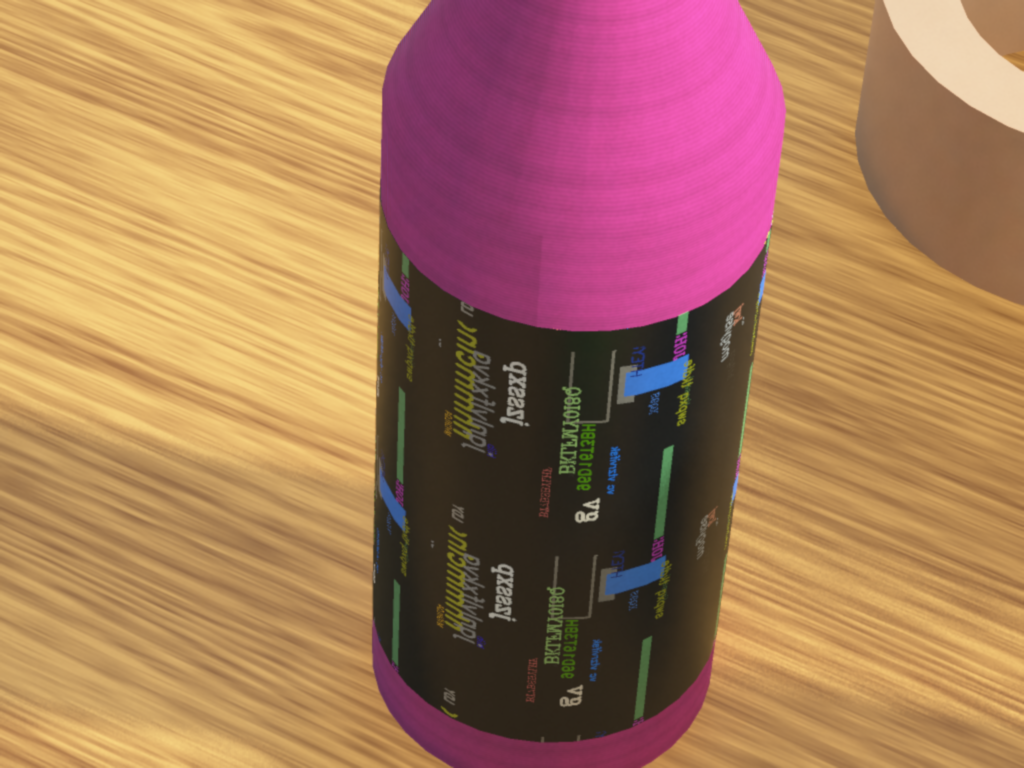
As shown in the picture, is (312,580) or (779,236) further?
(779,236)

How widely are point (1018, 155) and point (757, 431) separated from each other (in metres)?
0.081

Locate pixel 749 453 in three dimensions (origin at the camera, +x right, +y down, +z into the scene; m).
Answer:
(0.050, 0.015, 0.712)

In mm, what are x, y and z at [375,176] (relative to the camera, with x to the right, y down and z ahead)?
(-31, -47, 766)

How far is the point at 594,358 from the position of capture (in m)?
0.563

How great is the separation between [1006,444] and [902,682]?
7.1 cm

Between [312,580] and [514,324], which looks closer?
[514,324]

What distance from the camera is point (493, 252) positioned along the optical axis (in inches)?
21.64

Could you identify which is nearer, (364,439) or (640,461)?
(640,461)

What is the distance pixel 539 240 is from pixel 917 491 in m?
0.187

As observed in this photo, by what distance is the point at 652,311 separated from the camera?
1.829 ft

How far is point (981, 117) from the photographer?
2.358 ft

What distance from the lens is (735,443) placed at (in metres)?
0.607

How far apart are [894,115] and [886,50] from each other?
1.5 cm

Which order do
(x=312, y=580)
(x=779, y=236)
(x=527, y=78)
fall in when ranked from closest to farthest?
(x=527, y=78)
(x=312, y=580)
(x=779, y=236)

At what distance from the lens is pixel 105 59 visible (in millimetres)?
790

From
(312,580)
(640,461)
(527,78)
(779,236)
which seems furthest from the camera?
(779,236)

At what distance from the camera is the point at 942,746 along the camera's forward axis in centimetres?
66.0

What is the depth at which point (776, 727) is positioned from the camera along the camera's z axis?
0.662 metres

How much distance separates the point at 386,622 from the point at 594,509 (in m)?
0.070

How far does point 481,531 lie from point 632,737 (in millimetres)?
67

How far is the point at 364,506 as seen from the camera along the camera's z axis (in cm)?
69.7

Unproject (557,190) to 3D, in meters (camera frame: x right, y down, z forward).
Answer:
(0.007, -0.031, 0.540)
